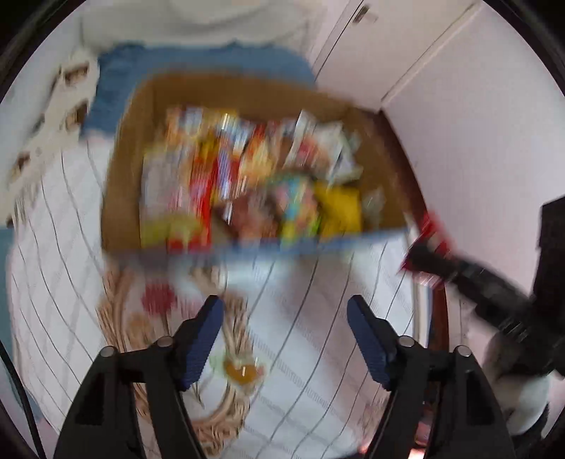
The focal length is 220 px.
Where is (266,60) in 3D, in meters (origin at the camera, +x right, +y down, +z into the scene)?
(-0.096, -0.967, 0.880)

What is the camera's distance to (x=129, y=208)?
18.1cm

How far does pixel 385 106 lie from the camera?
5.599 feet

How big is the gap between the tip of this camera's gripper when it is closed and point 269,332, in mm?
147

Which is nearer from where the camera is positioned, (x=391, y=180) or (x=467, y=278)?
(x=467, y=278)

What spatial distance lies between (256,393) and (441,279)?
25.5 centimetres

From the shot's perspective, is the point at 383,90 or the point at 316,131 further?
the point at 383,90

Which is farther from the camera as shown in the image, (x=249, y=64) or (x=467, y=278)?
(x=249, y=64)

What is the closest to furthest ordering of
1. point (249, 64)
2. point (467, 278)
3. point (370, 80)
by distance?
point (467, 278), point (249, 64), point (370, 80)

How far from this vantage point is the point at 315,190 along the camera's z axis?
0.29 meters

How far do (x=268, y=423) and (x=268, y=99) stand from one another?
0.47m

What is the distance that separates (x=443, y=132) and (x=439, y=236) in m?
1.80

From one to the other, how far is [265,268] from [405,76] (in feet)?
6.91

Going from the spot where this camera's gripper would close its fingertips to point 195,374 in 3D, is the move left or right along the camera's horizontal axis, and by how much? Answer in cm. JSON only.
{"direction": "left", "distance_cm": 3.5}

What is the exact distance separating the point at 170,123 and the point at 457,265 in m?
0.32

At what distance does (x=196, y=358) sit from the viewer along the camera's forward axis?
0.244ft

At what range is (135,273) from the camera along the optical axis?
210 millimetres

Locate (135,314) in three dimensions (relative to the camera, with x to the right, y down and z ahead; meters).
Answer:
(-0.176, 0.089, 0.202)

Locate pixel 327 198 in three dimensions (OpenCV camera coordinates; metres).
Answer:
(0.059, -0.056, 0.290)

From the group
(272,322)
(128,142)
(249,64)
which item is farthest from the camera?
(249,64)

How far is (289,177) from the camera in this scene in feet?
0.90

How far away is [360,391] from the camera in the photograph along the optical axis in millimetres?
270

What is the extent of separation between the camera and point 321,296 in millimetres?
282

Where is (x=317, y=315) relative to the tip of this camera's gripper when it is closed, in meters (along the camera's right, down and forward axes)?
(0.045, 0.067, 0.144)

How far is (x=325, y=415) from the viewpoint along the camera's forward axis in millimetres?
243

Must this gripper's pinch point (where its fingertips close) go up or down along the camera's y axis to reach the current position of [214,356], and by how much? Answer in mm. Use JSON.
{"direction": "down", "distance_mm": 111}

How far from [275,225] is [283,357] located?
170 mm
